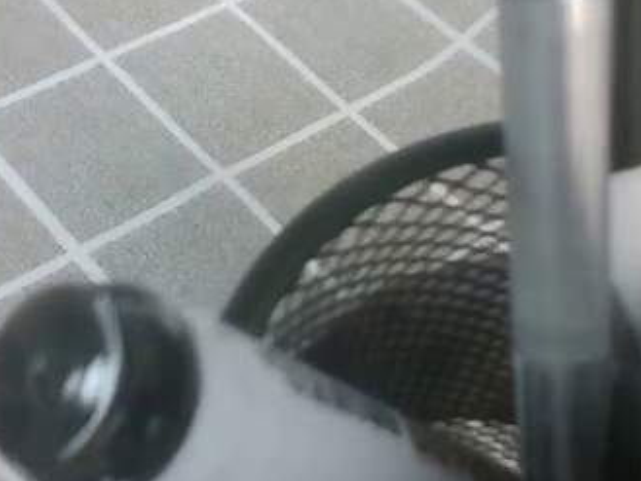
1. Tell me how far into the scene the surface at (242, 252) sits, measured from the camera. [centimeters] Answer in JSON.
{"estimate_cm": 25.8}
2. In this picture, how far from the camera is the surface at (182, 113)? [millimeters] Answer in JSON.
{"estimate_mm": 284}
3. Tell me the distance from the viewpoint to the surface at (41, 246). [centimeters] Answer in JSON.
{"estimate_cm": 25.3}
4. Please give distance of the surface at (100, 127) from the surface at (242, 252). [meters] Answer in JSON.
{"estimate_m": 0.050}
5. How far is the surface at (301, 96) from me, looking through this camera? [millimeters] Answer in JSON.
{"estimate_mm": 292}
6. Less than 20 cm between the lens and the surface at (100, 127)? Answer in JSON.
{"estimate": false}
